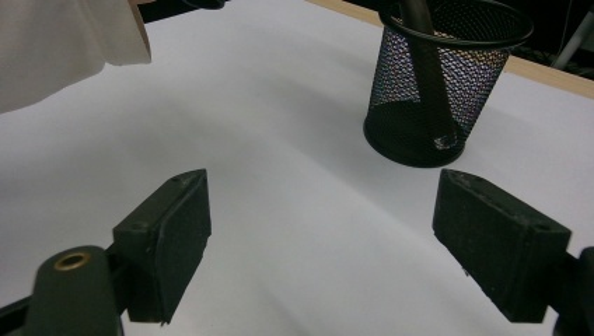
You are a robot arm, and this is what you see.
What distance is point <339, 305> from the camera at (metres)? About 0.162 metres
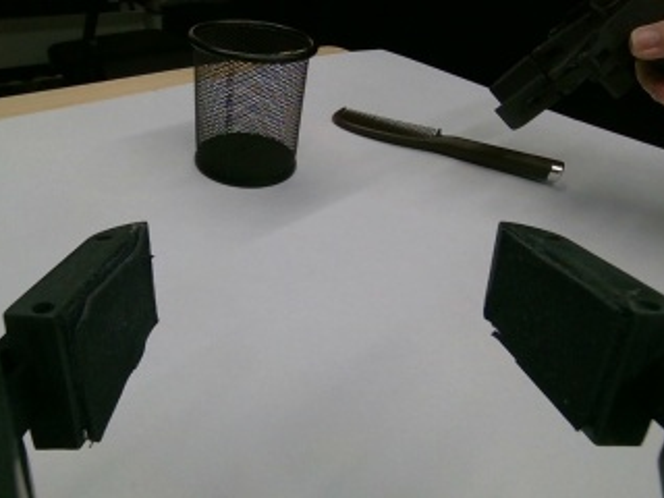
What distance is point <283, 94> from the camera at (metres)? About 0.306 metres
